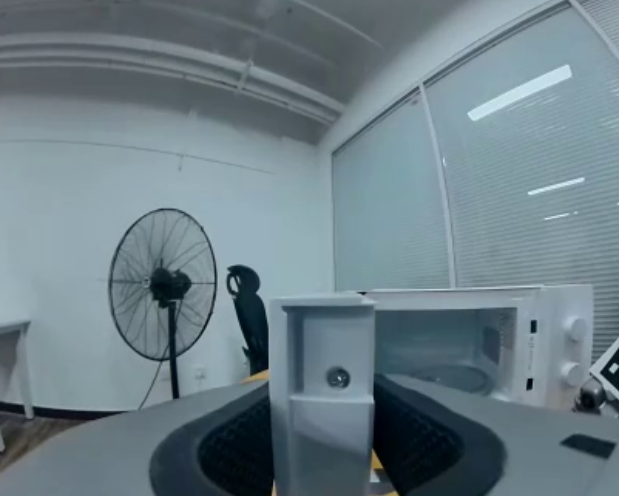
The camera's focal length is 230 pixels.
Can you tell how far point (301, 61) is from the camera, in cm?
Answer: Maybe 210.2cm.
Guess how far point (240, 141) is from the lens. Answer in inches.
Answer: I'd say 81.9in.
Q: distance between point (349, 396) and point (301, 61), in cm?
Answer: About 285.6cm.
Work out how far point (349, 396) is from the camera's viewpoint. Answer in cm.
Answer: Somewhere near 8.4cm.
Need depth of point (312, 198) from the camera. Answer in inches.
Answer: It's roughly 89.6in from the lens.
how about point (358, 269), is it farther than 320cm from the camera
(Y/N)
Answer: N
